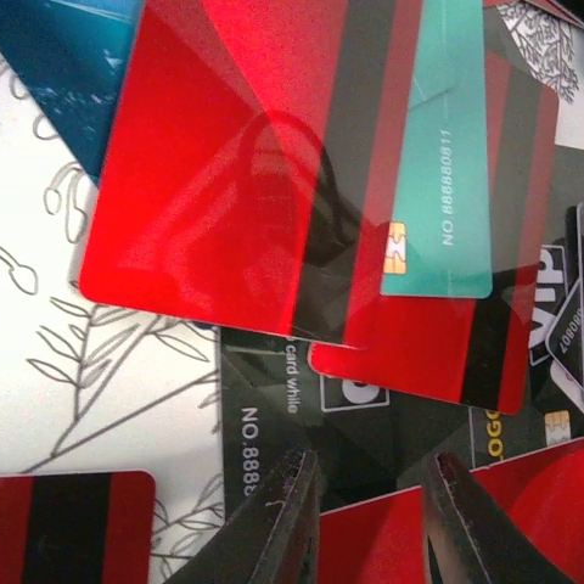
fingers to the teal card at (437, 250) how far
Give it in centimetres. I'd put it at 5.0 centimetres.
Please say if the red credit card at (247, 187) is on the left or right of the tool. That's left.
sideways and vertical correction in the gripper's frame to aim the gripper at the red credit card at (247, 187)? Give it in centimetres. The gripper should go 2.3 centimetres to the left and 4.7 centimetres up.
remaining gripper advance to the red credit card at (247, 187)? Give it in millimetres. About 24 millimetres along the axis.
